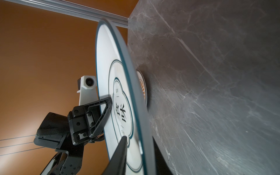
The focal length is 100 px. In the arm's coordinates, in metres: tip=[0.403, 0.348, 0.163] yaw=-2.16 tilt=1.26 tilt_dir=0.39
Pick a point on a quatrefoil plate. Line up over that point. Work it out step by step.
Quatrefoil plate: at (106, 60)
Where the gripper would land: (224, 123)
Gap right in the image ≈ -0.078 m
Gap up in the image ≈ 0.095 m
Image right, in the arm's axes = (cos(yaw), sin(yaw)) = (cos(-2.16), sin(-2.16)) = (-0.556, -0.831)
Image up, in the arm's axes = (-sin(yaw), cos(yaw)) = (0.831, -0.556)
Move = gap right × image right + gap up × image up = -0.078 × (-0.556, -0.831) + 0.095 × (0.831, -0.556) = (0.122, 0.012) m
Goal = tip + move = (0.403, 0.348) + (0.122, 0.012) = (0.525, 0.360) m
Length of the move = √(0.122² + 0.012²) = 0.123 m
Lined up before moving (within 0.02 m)? 0.123 ≥ 0.02, so no
